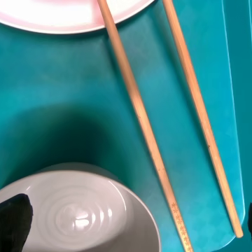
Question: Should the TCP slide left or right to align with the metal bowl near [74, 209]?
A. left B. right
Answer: A

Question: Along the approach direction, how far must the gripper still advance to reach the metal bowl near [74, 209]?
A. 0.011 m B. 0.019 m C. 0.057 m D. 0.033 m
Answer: C

